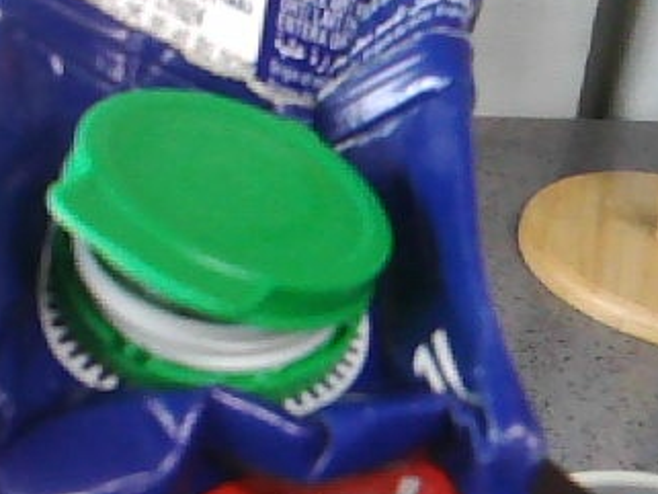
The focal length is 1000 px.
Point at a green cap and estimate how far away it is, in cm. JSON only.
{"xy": [208, 197], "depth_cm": 7.9}
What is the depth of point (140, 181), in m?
0.077
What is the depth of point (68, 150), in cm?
8.7
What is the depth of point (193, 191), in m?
0.079
